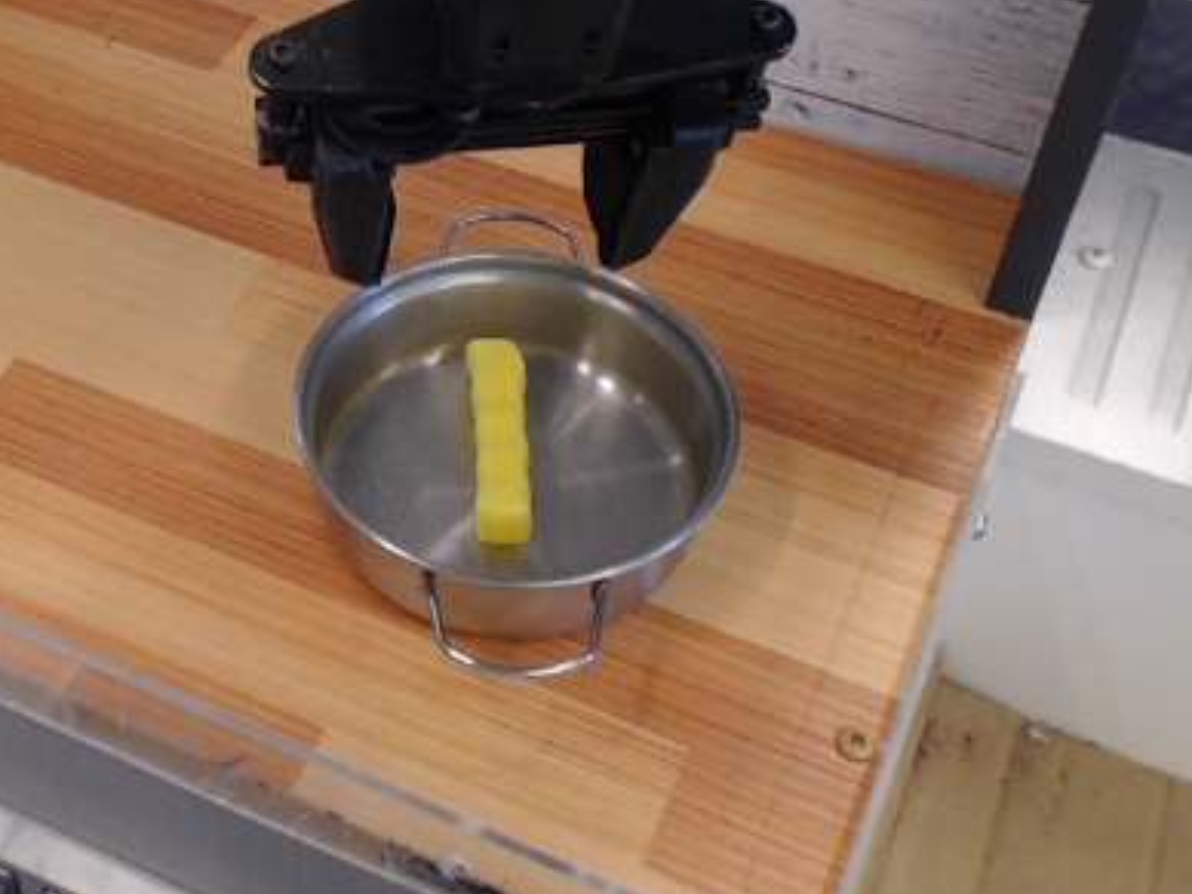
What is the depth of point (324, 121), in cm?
35.1
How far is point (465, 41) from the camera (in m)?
0.330
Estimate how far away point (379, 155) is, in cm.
35.4
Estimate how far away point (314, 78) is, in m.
0.340
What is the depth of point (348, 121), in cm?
35.2
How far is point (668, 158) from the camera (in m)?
0.361
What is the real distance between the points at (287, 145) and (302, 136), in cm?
0.4
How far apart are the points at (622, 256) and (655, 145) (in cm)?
4.2
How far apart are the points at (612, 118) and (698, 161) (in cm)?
1.9
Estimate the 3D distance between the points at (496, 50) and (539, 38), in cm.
0.8
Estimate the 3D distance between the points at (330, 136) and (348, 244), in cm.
3.1
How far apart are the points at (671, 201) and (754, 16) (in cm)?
4.2
